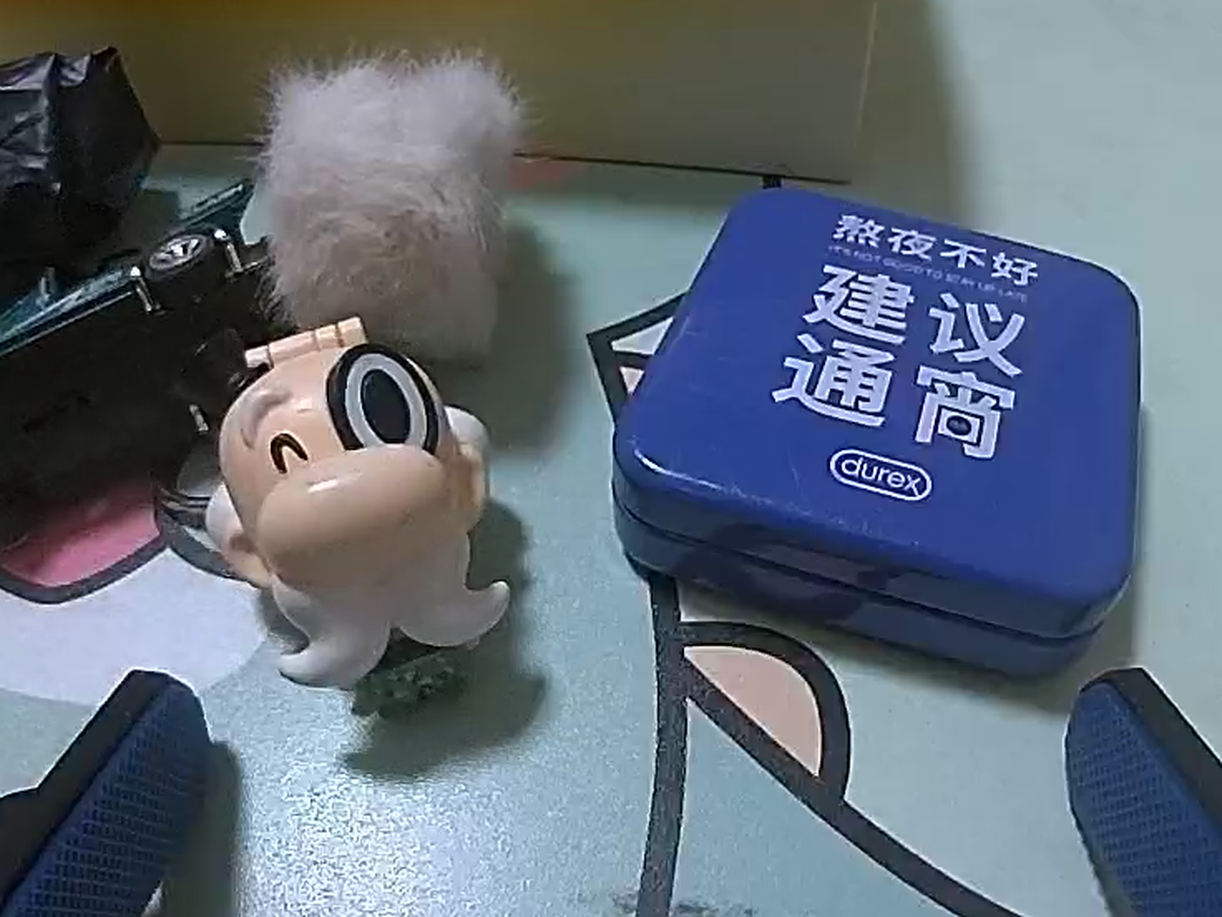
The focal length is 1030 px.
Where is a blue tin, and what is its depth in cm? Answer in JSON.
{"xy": [890, 424], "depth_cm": 12.4}
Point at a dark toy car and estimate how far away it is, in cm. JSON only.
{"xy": [60, 357], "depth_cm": 13.3}
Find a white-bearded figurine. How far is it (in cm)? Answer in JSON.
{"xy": [359, 490], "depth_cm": 10.6}
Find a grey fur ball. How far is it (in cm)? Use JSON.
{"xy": [392, 208], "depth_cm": 13.1}
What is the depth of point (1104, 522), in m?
0.11
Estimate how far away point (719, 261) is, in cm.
14.6
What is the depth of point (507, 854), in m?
0.11
